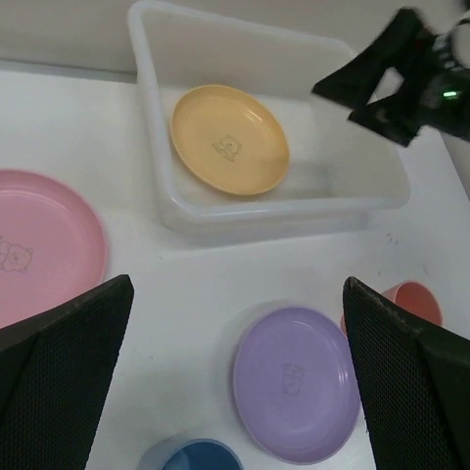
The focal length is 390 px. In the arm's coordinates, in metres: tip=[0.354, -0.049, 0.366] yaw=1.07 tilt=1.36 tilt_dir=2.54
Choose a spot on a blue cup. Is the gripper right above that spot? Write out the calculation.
Blue cup: at (173, 454)
Where the gripper would land: (117, 374)
Gap right in the image ≈ 0.043 m
Gap up in the image ≈ -0.074 m
Image right, in the arm's axes = (cos(yaw), sin(yaw)) = (cos(1.07), sin(1.07)) = (0.480, 0.877)
Image up, in the arm's axes = (-sin(yaw), cos(yaw)) = (-0.877, 0.480)
Move = gap right · image right + gap up · image up = 0.043 · (0.480, 0.877) + (-0.074) · (-0.877, 0.480) = (0.086, 0.002) m
New position = tip + move = (0.354, -0.049) + (0.086, 0.002) = (0.440, -0.047) m
Length of the move = √(0.086² + 0.002²) = 0.086 m
Lined up (within 0.02 m)? 0.086 ≥ 0.02, so no
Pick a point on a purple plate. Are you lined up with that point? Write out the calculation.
Purple plate: at (295, 384)
Where the gripper would land: (117, 374)
Gap right in the image ≈ 0.234 m
Gap up in the image ≈ 0.001 m
Image right, in the arm's axes = (cos(yaw), sin(yaw)) = (cos(1.07), sin(1.07)) = (0.480, 0.877)
Image up, in the arm's axes = (-sin(yaw), cos(yaw)) = (-0.877, 0.480)
Move = gap right · image right + gap up · image up = 0.234 · (0.480, 0.877) + 0.001 · (-0.877, 0.480) = (0.111, 0.206) m
New position = tip + move = (0.354, -0.049) + (0.111, 0.206) = (0.465, 0.157) m
Length of the move = √(0.111² + 0.206²) = 0.234 m
Lined up (within 0.02 m)? 0.234 ≥ 0.02, so no
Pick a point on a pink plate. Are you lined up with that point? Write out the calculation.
Pink plate: at (23, 247)
Where the gripper would land: (117, 374)
Gap right in the image ≈ -0.126 m
Gap up in the image ≈ 0.130 m
Image right, in the arm's axes = (cos(yaw), sin(yaw)) = (cos(1.07), sin(1.07)) = (0.480, 0.877)
Image up, in the arm's axes = (-sin(yaw), cos(yaw)) = (-0.877, 0.480)
Move = gap right · image right + gap up · image up = -0.126 · (0.480, 0.877) + 0.130 · (-0.877, 0.480) = (-0.174, -0.048) m
New position = tip + move = (0.354, -0.049) + (-0.174, -0.048) = (0.180, -0.097) m
Length of the move = √((-0.174)² + (-0.048)²) = 0.180 m
Lined up (within 0.02 m)? 0.180 ≥ 0.02, so no
